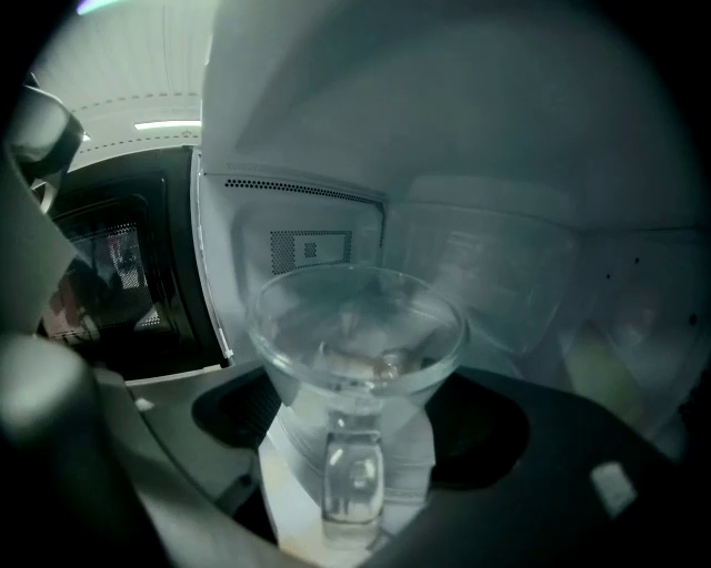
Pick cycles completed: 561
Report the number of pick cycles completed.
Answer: 561 pick cycles have been completed.
What depth would a depth sensor at the camera report for point [287, 222] (cm)? Reply in plain English.
Answer: Approximately 18.2 cm.
The perforated vent located at [303, 246] is how far from point [480, 338] (cm)? Reply in plain English.
Answer: Close to 27.6 cm.
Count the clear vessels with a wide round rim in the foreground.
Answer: One
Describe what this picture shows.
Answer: A wide-angle view looks into the pale interior of what appears to be an open microwave, with a clear glass-like vessel with a wide round rim in front of the camera.
camera to the perforated vent located at [303, 246] distance pls
(in cm) Reply in plain English.
Answer: Estimated at 21.7 cm.
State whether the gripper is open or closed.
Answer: Open, around the clear vessel
